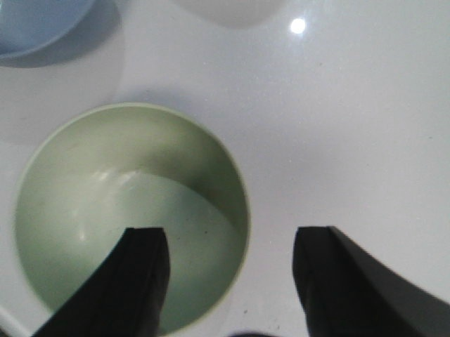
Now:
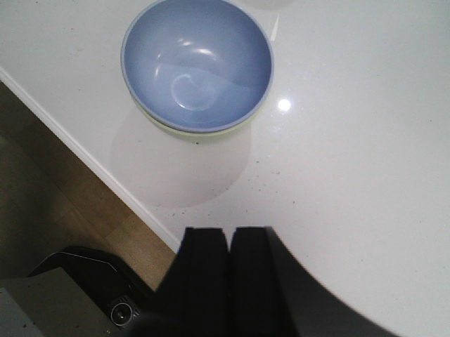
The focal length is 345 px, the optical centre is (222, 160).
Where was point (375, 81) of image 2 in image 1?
[431, 143]
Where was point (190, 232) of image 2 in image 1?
on the gripper
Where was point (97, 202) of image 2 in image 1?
hidden
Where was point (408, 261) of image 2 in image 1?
out of view
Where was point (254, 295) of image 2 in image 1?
on the gripper
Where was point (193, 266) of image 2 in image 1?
on the gripper
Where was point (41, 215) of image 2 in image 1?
hidden
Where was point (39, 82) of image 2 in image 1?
out of view
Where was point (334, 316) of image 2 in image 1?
on the gripper
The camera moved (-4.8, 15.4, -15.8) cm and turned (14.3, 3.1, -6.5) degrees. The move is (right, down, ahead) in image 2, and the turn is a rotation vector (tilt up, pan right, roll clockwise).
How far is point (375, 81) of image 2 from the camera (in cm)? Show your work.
In image 1: (431, 143)
Lens distortion: small
Corrected for the turn = (431, 143) rotated by (-14.3, -3.1, 6.5) degrees = (407, 252)
Parallax in y = 252 − 81 = 171 px
Pixels from centre = 252 − 160 = 92 px
Depth = (focal length × move down − pixels from centre × move ahead) ÷ parallax = (345 × 15.4 − 92 × (-15.8)) ÷ 171 = (5313 − (-1453.6)) ÷ 171 = 6766.6 ÷ 171 = 39.6 cm
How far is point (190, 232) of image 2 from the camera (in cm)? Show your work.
In image 1: it moves with the camera, so can't triangulate
Depth ≈ 10.7 cm
